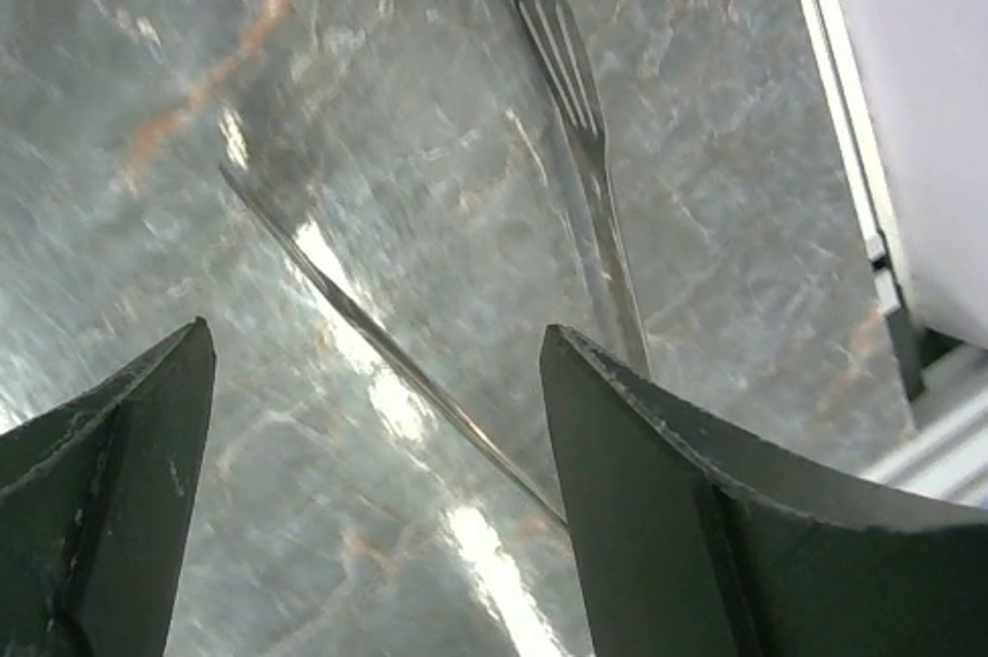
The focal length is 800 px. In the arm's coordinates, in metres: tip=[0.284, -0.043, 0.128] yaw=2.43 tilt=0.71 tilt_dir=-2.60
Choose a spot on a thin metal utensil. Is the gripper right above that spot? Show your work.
Thin metal utensil: pixel (593, 151)
Where the gripper would land: (286, 230)
Error right in the image ≈ 0.112 m
Error up in the image ≈ 0.022 m
Image right, in the arm's axes = (cos(yaw), sin(yaw)) = (cos(2.43), sin(2.43)) = (-0.757, 0.653)
Image up, in the arm's axes = (-sin(yaw), cos(yaw)) = (-0.653, -0.757)
Move = error right × image right + error up × image up = 0.112 × (-0.757, 0.653) + 0.022 × (-0.653, -0.757) = (-0.099, 0.056) m
New position = tip + move = (0.284, -0.043) + (-0.099, 0.056) = (0.185, 0.013) m
Distance to move = √((-0.099)² + 0.056²) = 0.114 m
Lined up (within 0.02 m)? 0.114 ≥ 0.02, so no
